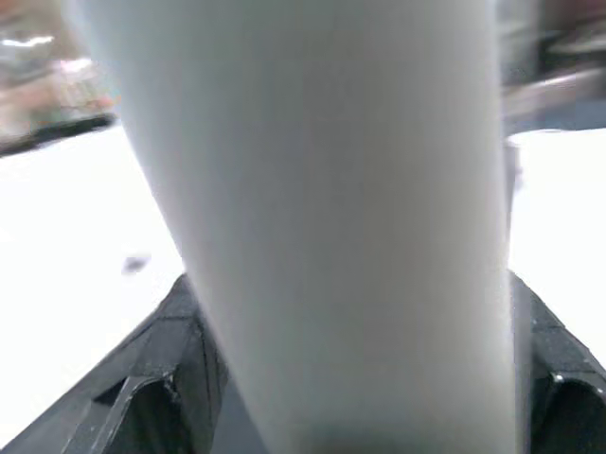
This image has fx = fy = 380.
**Question:** From where this photo was taken, how far away is the spot at pixel (498, 426)? Roughly is fine. Answer in a sentence.
**Answer:** In camera coordinates, the spot at pixel (498, 426) has a depth of 6 centimetres.

**Question:** Estimate the camera's range to the spot at pixel (600, 403). Roughly is fine. Answer in a sentence.
**Answer:** From the viewpoint of this photo, the spot at pixel (600, 403) is 6 centimetres away.

**Question:** How far off is the spot at pixel (332, 93) from whoever took this picture? Roughly is fine. Answer in a sentence.
**Answer:** The z-distance from the camera to the spot at pixel (332, 93) is 4 centimetres.

**Question:** I want to know how far the spot at pixel (221, 24) is from the camera. Roughly is fine. Answer in a sentence.
**Answer:** From the lens, the spot at pixel (221, 24) is about 4 centimetres away.

**Question:** what's the real distance the spot at pixel (198, 325) to the spot at pixel (221, 24)
Roughly is fine. Answer in a sentence.
**Answer:** In the real scene, the spot at pixel (198, 325) and the spot at pixel (221, 24) are separated by 5 centimetres, point to point.

**Question:** i need the depth for the spot at pixel (198, 325)
Roughly is fine. Answer in a sentence.
**Answer:** The camera is separated from the spot at pixel (198, 325) by 7 centimetres.

**Question:** Which is closer to the camera if you compare the spot at pixel (566, 343) and the spot at pixel (163, 88)? Answer in a sentence.
**Answer:** Comparing the spot at pixel (566, 343) with the spot at pixel (163, 88), the nearer to the camera is the spot at pixel (163, 88).

**Question:** Next, the distance between the spot at pixel (332, 93) and the spot at pixel (498, 426). Roughly is fine. Answer in a sentence.
**Answer:** The straight-line distance between the spot at pixel (332, 93) and the spot at pixel (498, 426) is 6 centimetres.

